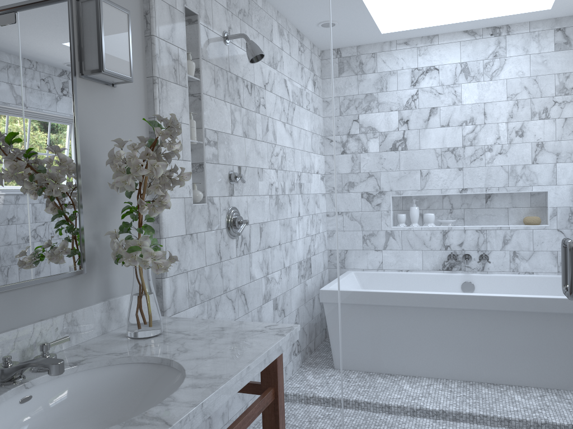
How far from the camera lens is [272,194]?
5.47 m

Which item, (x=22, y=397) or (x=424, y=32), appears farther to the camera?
(x=424, y=32)

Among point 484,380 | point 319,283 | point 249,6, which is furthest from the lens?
point 249,6

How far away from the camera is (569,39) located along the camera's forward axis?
581cm

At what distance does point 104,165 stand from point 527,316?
3.93m

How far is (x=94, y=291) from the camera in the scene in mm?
1690

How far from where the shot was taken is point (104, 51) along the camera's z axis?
1.63 m

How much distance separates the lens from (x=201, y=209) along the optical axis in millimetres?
5009

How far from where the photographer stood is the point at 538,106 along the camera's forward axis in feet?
18.7

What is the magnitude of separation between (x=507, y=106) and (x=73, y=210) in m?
5.49

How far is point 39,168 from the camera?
4.76ft

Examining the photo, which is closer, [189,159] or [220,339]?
[220,339]

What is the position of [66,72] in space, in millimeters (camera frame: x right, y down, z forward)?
(-690, -446, 1555)

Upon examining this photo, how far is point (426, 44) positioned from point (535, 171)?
2172 mm

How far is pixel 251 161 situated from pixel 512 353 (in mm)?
3172

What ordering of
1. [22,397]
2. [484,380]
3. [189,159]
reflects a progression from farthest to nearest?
[189,159], [484,380], [22,397]

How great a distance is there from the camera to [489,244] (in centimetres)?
533

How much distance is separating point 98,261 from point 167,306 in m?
0.41

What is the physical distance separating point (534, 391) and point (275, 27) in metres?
4.95

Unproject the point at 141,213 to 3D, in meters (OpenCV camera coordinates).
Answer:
(-0.47, 0.00, 1.61)

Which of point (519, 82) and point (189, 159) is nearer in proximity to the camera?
point (189, 159)

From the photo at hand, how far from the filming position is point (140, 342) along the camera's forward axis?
1.59 m

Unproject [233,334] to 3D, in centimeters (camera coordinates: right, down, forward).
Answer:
(-18, 40, 164)
